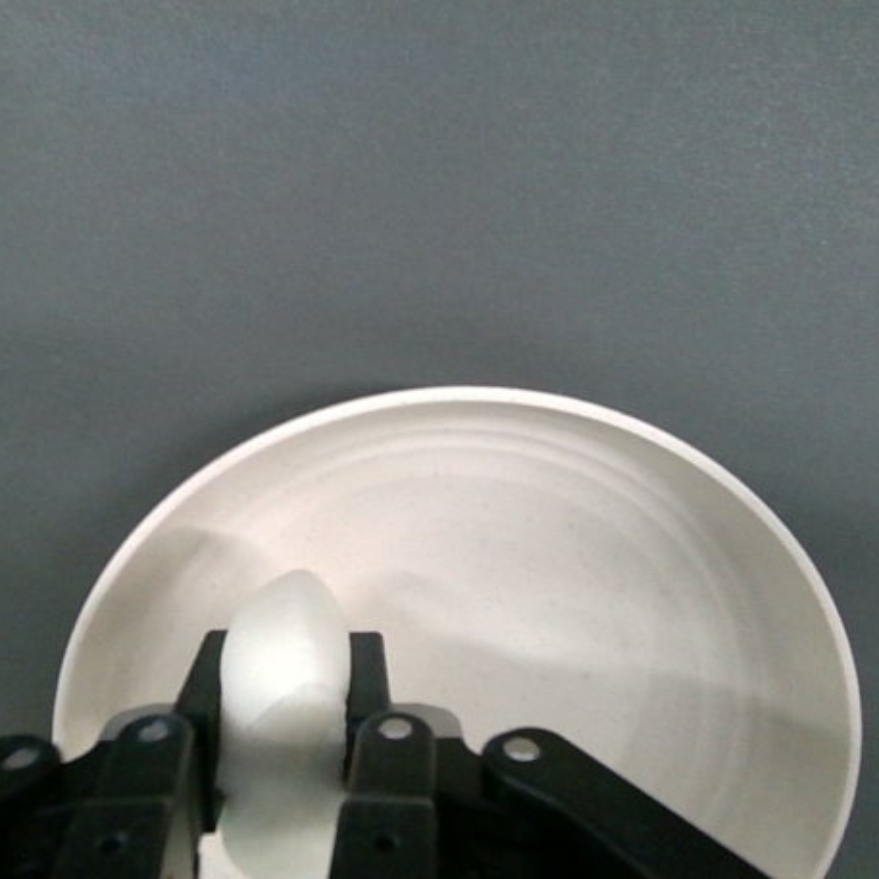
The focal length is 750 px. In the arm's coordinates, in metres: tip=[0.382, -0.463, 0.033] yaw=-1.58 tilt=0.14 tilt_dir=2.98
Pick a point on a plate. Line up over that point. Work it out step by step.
Plate: pixel (585, 552)
Where the gripper would land: (295, 707)
Error right in the image ≈ 0.074 m
Error up in the image ≈ 0.020 m
Image right, in the arm's axes = (cos(yaw), sin(yaw)) = (cos(-1.58), sin(-1.58)) = (-0.009, -1.000)
Image up, in the arm's axes = (-sin(yaw), cos(yaw)) = (1.000, -0.009)
Move = error right · image right + error up · image up = 0.074 · (-0.009, -1.000) + 0.020 · (1.000, -0.009) = (0.019, -0.074) m
Target = tip + move = (0.382, -0.463) + (0.019, -0.074) = (0.401, -0.537) m
Length of the move = √(0.019² + (-0.074)²) = 0.076 m
Already lined up (within 0.02 m)? 0.076 ≥ 0.02, so no
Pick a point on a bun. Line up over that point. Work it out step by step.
Bun: pixel (281, 699)
Where the gripper would land: (295, 707)
Error right in the image ≈ 0.001 m
Error up in the image ≈ 0.025 m
Image right, in the arm's axes = (cos(yaw), sin(yaw)) = (cos(-1.58), sin(-1.58)) = (-0.009, -1.000)
Image up, in the arm's axes = (-sin(yaw), cos(yaw)) = (1.000, -0.009)
Move = error right · image right + error up · image up = 0.001 · (-0.009, -1.000) + 0.025 · (1.000, -0.009) = (0.025, -0.001) m
Target = tip + move = (0.382, -0.463) + (0.025, -0.001) = (0.407, -0.464) m
Length of the move = √(0.025² + (-0.001)²) = 0.025 m
Already lined up (within 0.02 m)? 0.025 ≥ 0.02, so no
